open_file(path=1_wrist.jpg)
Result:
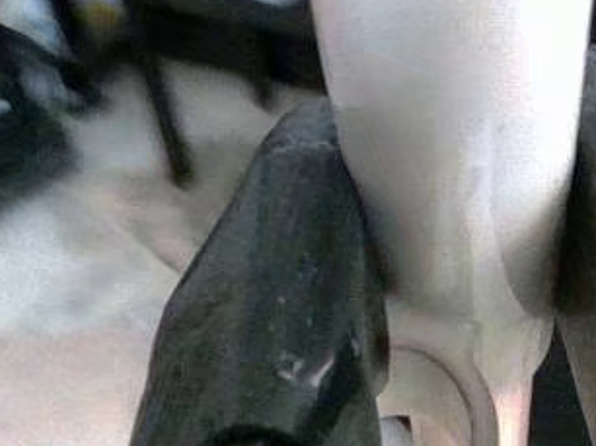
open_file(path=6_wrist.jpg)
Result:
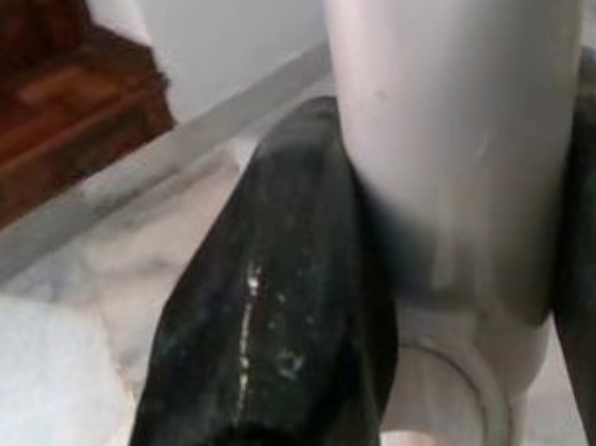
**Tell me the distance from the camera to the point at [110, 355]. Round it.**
109 cm

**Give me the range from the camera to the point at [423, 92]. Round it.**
6 cm

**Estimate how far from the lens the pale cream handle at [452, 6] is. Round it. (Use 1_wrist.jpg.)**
6 cm

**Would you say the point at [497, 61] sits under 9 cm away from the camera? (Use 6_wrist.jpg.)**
Yes

